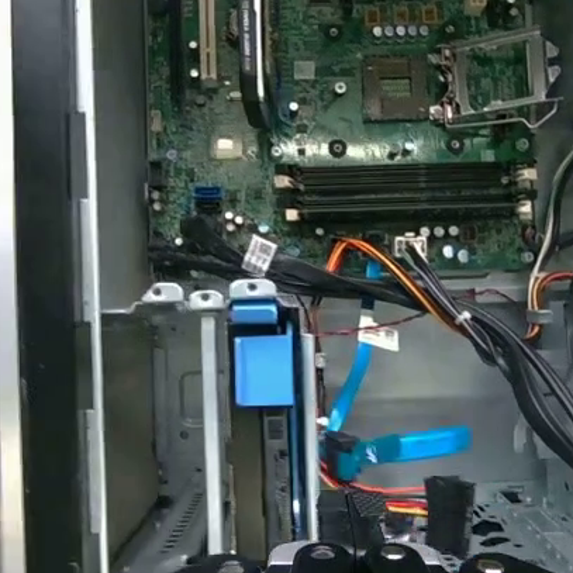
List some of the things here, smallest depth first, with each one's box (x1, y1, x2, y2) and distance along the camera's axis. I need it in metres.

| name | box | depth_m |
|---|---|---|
| blue plastic latch | [229, 300, 277, 325] | 0.206 |
| blue plastic latch | [234, 325, 296, 408] | 0.211 |
| black cable bundle | [149, 217, 421, 310] | 0.304 |
| black RAM slot | [286, 200, 514, 224] | 0.336 |

